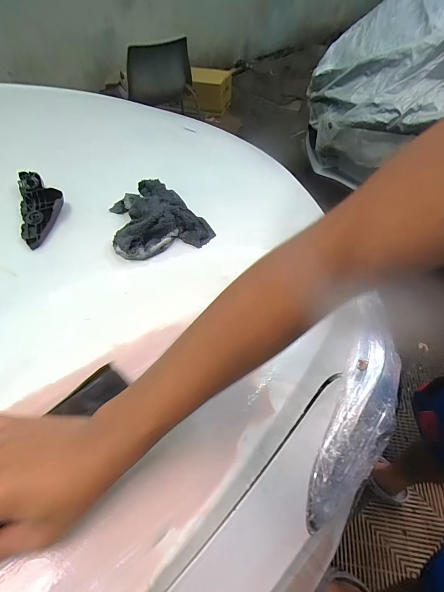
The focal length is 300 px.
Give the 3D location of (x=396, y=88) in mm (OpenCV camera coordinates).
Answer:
(732, -870, 1260)

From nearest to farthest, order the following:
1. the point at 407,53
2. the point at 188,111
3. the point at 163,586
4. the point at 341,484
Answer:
the point at 163,586 < the point at 341,484 < the point at 407,53 < the point at 188,111

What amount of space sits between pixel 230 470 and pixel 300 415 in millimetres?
131

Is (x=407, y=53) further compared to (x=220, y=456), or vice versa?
(x=407, y=53)

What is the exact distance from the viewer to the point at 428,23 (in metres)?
1.290

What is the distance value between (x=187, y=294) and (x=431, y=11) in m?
1.764

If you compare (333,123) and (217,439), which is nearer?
(217,439)

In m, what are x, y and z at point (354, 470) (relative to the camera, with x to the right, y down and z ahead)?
(0.188, 0.246, 0.425)

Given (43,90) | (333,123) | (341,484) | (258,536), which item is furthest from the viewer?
(333,123)

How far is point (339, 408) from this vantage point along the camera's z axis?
45.4cm

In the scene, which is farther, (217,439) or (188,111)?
(188,111)

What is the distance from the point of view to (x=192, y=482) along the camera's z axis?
0.988ft

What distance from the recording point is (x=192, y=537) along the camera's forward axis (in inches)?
11.23

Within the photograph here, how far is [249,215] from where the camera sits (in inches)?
43.89

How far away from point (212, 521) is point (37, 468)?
0.177 meters

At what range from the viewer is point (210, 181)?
99.8 cm

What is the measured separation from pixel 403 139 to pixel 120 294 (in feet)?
4.717

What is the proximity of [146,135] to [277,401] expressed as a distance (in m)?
0.833

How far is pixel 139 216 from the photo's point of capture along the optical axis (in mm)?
484

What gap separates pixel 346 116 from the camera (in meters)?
1.420

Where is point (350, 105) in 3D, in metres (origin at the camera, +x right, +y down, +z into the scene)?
(0.599, -0.885, 1.400)

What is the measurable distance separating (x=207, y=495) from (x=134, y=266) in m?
0.312

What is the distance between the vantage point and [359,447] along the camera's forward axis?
0.432m
